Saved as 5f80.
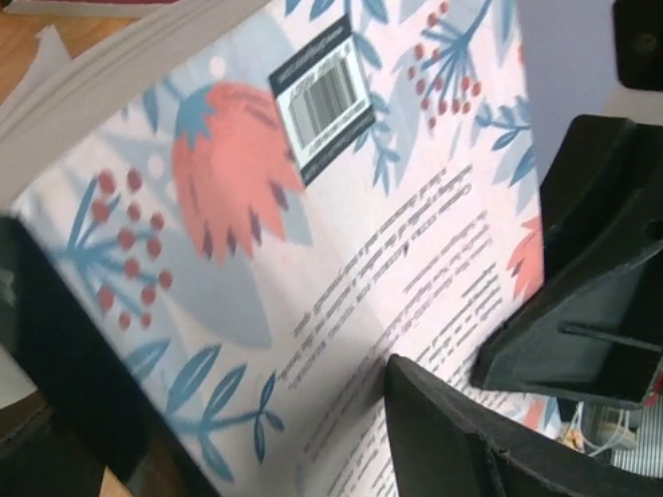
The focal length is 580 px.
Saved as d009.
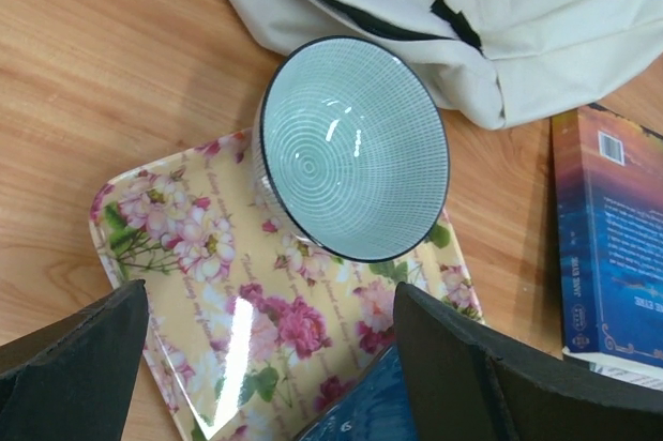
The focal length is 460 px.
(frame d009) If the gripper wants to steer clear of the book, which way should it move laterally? left
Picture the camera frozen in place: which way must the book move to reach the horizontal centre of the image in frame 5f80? right
